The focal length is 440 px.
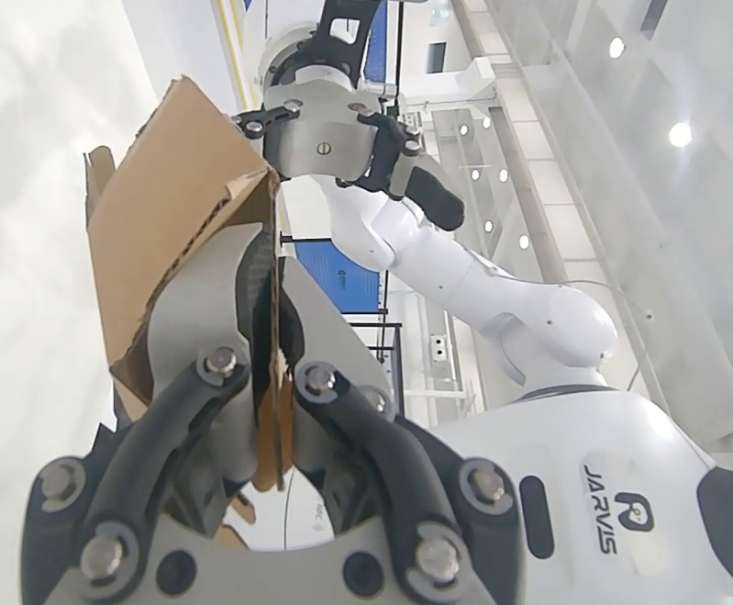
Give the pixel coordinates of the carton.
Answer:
(175,229)

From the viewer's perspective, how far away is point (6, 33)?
10.93 inches

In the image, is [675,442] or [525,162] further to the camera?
[525,162]

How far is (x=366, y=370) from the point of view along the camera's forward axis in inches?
3.76

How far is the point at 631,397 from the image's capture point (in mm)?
538

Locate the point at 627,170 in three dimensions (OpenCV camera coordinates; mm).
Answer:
(2569, -1316, 4723)

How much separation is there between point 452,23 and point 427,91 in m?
1.073

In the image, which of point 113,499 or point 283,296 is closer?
point 113,499

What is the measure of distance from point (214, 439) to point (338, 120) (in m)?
0.205

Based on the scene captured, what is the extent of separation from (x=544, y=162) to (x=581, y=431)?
18.774 feet

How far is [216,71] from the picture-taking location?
2.570m

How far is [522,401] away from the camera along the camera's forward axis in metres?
0.561

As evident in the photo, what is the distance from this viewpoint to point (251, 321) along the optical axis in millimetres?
101

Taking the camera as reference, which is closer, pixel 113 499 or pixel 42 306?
pixel 113 499

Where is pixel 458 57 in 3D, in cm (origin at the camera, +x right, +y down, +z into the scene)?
(129.0, -338.0, 609.1)

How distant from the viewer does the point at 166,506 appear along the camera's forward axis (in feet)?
0.225

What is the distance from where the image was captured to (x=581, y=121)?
16.966 feet

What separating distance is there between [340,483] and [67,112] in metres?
0.451
